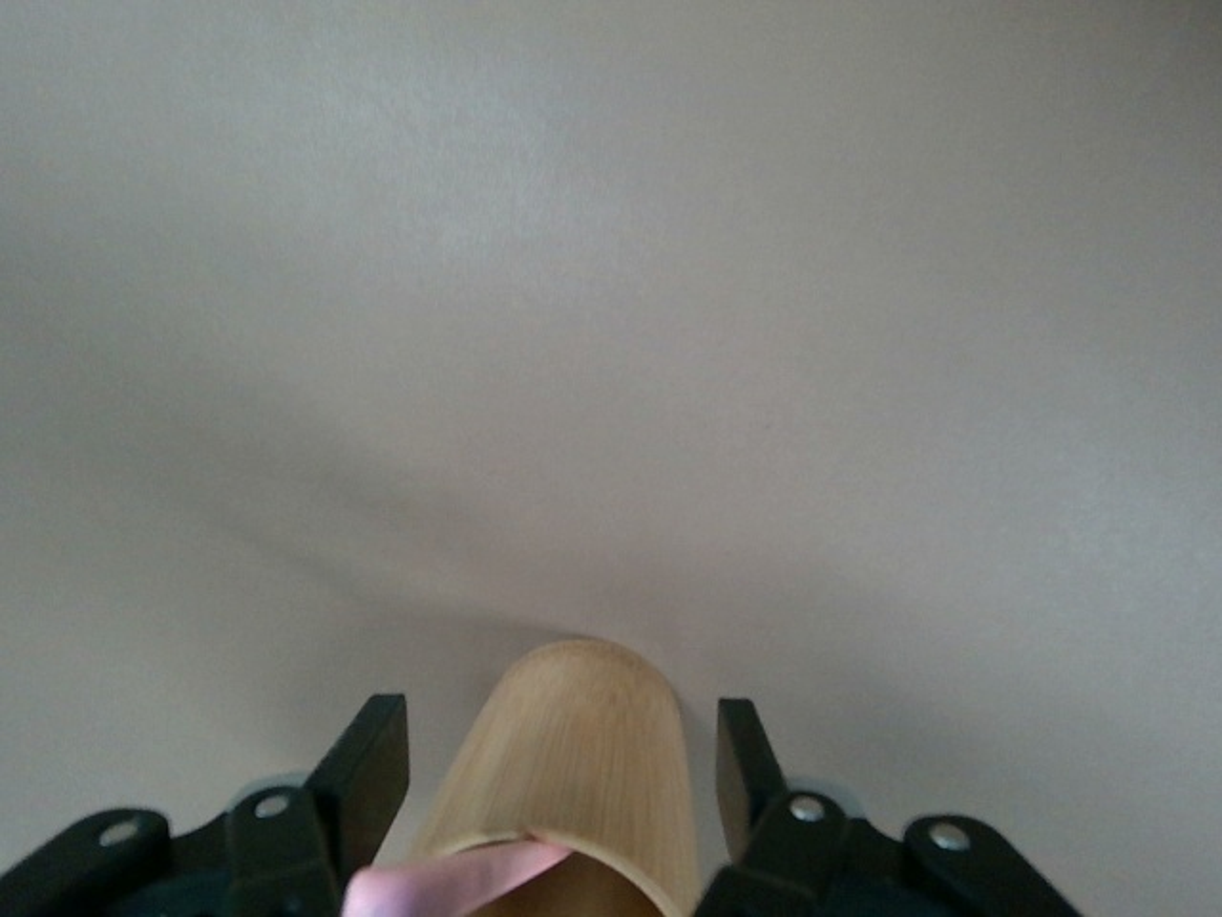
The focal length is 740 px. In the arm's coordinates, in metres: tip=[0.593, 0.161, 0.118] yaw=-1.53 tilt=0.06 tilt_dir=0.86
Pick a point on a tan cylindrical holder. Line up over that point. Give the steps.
Tan cylindrical holder: at (569, 759)
Spot straight below the gripper: (598, 594)
Offset right in the picture ≈ -0.002 m
Offset up in the picture ≈ -0.019 m
Picture right, in the arm's axes = (cos(yaw), sin(yaw)) = (cos(-1.53), sin(-1.53)) = (0.041, -0.999)
Picture up, in the arm's axes = (-sin(yaw), cos(yaw)) = (0.999, 0.041)
Move = offset right · picture right + offset up · picture up = -0.002 · (0.041, -0.999) + (-0.019) · (0.999, 0.041) = (-0.019, 0.001) m
New position = tip + move = (0.593, 0.161) + (-0.019, 0.001) = (0.574, 0.162) m
Distance to move = √((-0.019)² + 0.001²) = 0.019 m
Lined up before moving (within 0.02 m)? 0.019 < 0.02, so yes
